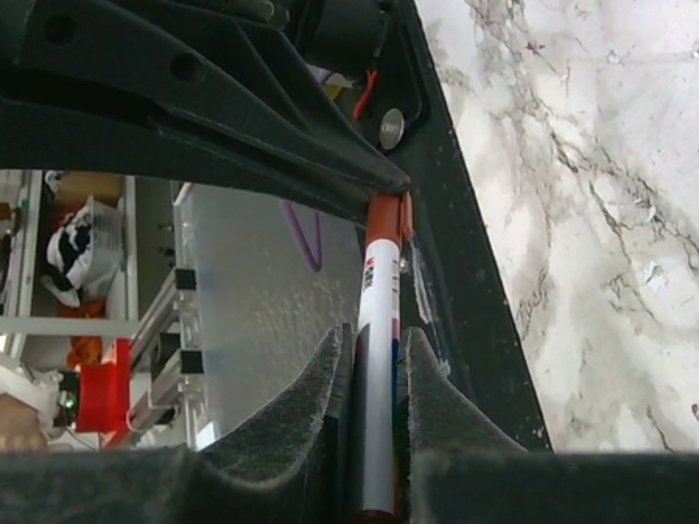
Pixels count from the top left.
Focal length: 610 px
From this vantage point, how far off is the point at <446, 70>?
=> I'd say 40.9 centimetres.
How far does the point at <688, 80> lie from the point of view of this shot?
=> 25.5 centimetres, roughly.
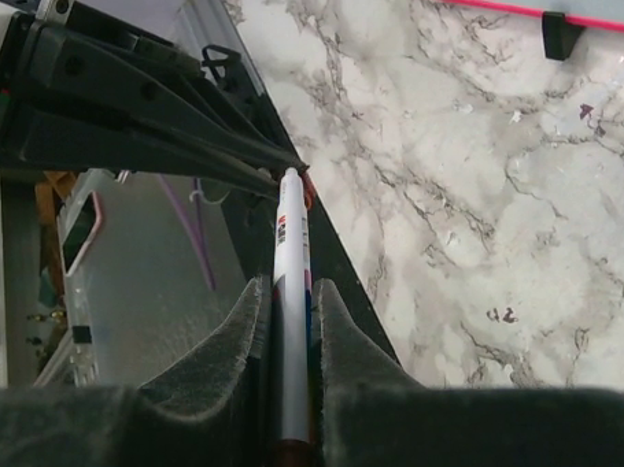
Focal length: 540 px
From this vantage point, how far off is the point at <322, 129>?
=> I'd say 50.5 centimetres.
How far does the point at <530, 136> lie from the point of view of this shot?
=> 34.7 centimetres, roughly.
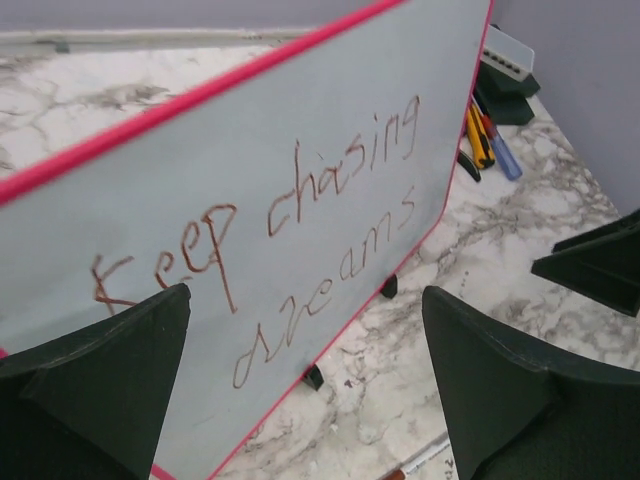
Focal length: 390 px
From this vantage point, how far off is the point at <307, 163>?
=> I'd say 23.7 centimetres.
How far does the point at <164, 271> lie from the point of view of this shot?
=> 19.0 centimetres, roughly.
